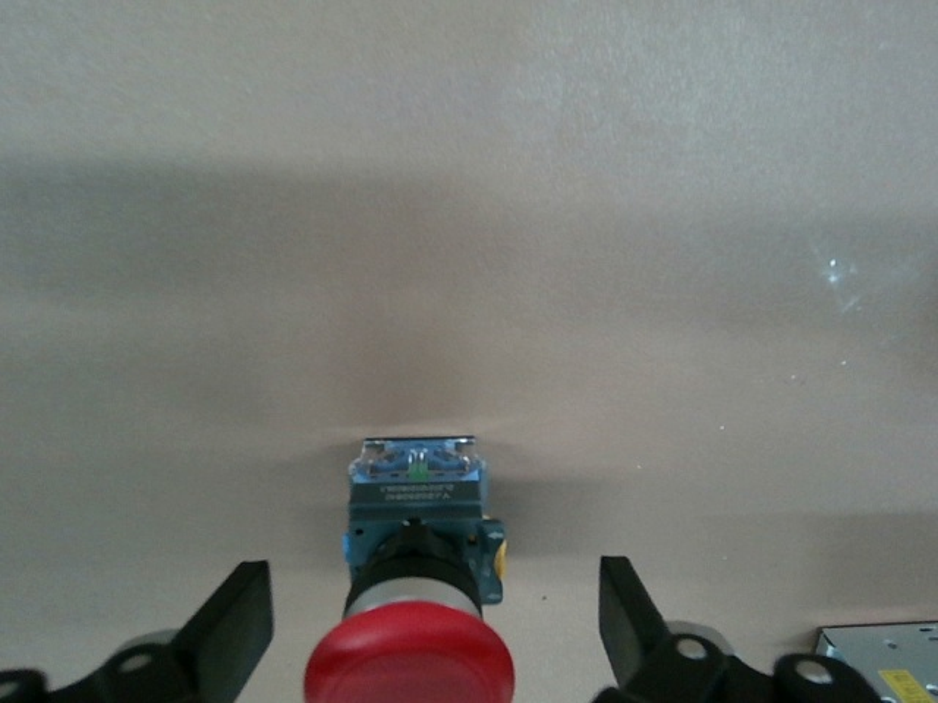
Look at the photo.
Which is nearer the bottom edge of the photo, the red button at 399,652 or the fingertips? The red button at 399,652.
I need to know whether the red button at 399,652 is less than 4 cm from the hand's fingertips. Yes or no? No.
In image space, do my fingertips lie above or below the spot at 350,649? Above.
